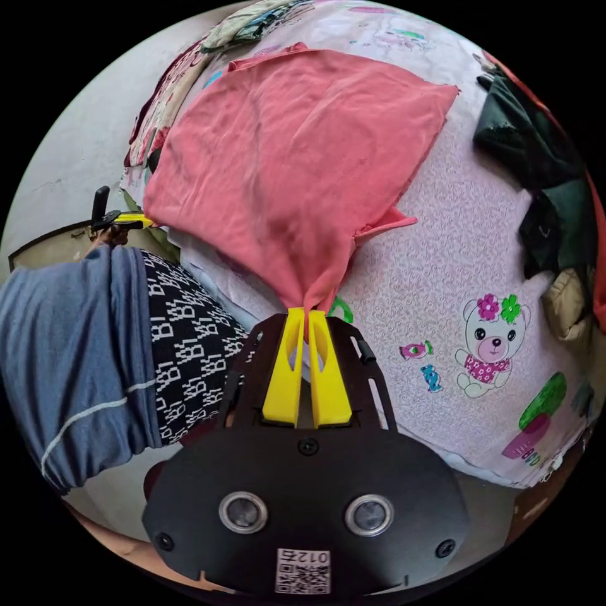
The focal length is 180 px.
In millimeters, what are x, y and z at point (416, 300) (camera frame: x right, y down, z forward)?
(152, -10, 210)

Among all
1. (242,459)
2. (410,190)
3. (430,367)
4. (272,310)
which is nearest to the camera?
(242,459)

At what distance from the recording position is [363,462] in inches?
1.55

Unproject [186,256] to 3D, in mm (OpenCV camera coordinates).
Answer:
(-334, -146, 428)

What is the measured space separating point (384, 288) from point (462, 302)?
0.113 metres

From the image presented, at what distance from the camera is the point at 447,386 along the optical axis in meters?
0.207

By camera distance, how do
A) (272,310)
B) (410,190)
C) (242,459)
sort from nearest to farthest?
(242,459)
(410,190)
(272,310)

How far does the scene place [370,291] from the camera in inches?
9.18

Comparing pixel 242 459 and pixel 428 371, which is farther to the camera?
pixel 428 371

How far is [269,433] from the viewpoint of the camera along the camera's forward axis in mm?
48

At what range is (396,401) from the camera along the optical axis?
0.253 metres

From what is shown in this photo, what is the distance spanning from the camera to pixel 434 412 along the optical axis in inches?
8.74

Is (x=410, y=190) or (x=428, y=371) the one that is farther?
(x=428, y=371)

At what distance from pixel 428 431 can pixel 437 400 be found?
7.8cm

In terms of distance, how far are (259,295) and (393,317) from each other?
0.235 meters

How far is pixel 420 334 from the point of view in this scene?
217mm

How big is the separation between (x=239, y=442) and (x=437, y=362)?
278 mm

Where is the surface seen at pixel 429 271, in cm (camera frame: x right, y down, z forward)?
(16.3, -4.8, 19.3)

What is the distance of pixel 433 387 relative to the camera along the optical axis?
0.219 meters

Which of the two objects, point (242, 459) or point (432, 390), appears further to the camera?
point (432, 390)

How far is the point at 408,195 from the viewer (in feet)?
0.587

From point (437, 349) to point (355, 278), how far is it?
160 mm

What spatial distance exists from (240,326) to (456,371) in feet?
1.329
